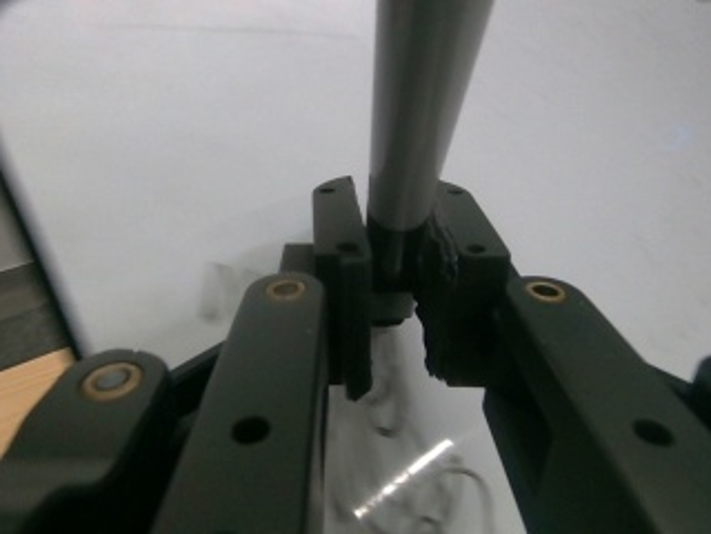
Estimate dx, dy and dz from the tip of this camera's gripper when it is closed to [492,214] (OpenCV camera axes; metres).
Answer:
(0.037, -0.011, 0.040)

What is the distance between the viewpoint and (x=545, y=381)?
65 mm

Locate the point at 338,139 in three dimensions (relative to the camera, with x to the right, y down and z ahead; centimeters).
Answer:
(-0.5, -3.5, 13.3)

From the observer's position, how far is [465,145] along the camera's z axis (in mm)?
154

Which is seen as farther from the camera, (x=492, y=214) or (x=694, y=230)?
(x=694, y=230)

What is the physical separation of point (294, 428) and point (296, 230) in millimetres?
70

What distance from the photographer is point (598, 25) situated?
22.0 centimetres

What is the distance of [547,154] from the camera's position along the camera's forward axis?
0.17 m

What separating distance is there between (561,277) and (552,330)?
87 millimetres

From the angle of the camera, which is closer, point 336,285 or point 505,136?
point 336,285

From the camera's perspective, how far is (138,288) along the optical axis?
9.8cm

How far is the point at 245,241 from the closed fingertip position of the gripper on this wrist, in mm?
30

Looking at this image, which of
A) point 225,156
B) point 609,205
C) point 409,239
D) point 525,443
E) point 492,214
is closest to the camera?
point 525,443

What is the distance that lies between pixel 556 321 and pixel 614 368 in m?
0.01

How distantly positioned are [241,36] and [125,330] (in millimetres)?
86

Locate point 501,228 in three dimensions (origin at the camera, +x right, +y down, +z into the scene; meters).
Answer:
(0.044, -0.012, 0.147)

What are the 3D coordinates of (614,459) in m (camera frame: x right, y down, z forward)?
(0.027, 0.020, 0.050)

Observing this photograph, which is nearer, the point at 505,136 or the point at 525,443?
the point at 525,443

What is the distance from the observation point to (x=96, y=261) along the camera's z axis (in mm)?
97

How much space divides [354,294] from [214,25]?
92mm

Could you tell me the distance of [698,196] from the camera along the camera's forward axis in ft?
0.66

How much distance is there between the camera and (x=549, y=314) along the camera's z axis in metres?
0.07

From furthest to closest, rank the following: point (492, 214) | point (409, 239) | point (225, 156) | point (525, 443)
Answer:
point (492, 214), point (225, 156), point (409, 239), point (525, 443)

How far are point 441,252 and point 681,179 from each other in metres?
0.17

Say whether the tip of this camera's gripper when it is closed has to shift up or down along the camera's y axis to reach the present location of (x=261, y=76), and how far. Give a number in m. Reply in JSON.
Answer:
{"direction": "up", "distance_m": 0.047}

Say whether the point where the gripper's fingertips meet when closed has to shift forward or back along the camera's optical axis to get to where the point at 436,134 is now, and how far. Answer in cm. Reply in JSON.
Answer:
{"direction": "back", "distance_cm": 3.5}

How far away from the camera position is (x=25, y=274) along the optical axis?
1.32 m
